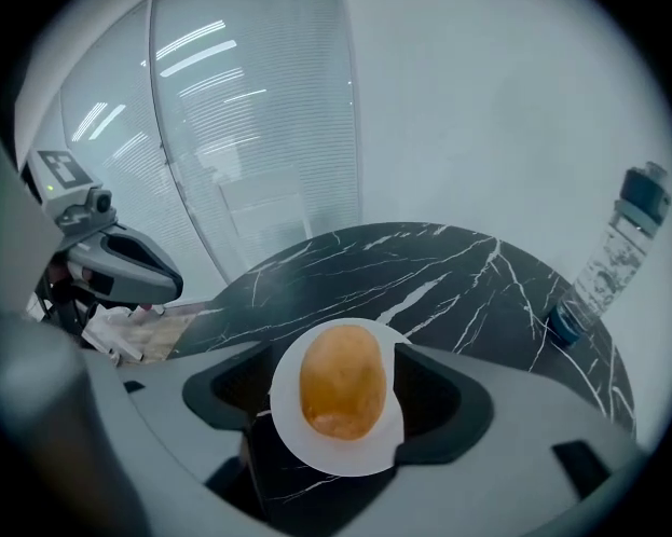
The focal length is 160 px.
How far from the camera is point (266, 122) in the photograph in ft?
1.99

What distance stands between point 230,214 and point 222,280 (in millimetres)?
714

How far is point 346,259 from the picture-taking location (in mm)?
299

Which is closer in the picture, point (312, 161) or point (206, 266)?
point (312, 161)

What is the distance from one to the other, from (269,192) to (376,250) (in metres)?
0.58

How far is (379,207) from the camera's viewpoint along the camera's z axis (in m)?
0.94

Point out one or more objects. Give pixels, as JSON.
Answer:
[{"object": "food", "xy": [344, 380]}, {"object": "small white plate", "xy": [301, 443]}]

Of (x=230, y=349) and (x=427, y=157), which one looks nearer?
(x=230, y=349)

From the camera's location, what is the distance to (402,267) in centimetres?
26.6

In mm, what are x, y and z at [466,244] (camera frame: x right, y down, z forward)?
(288, -52, 302)

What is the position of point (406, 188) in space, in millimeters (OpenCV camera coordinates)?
(345, -392, 712)

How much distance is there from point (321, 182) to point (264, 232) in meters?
0.44

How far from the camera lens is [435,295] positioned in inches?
8.41

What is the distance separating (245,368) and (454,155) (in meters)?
0.75

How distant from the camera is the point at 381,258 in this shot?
0.959 feet

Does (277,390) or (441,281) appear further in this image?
(441,281)

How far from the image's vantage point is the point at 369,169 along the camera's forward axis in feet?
2.76

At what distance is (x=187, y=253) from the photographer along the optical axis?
89.8 centimetres
